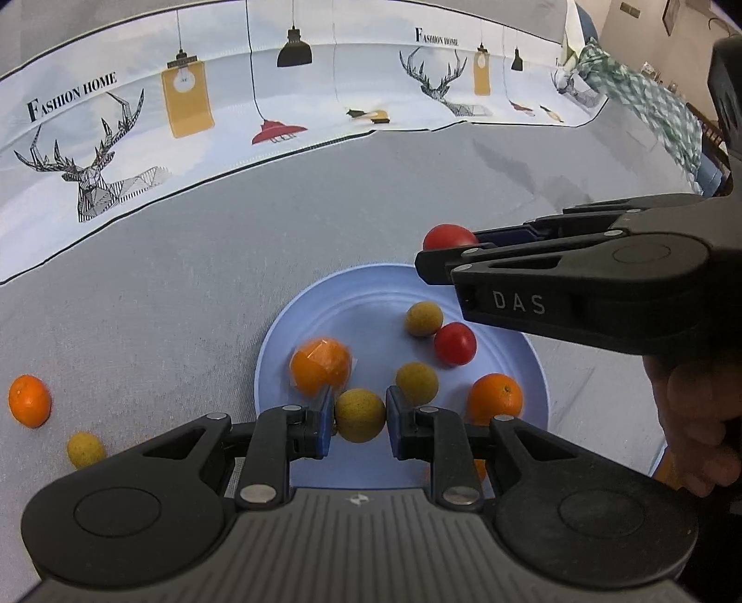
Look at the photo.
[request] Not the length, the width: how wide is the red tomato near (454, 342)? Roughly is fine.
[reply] 3 centimeters.
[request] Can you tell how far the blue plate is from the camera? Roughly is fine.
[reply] 27 centimeters.
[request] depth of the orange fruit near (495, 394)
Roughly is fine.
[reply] 21 centimeters.
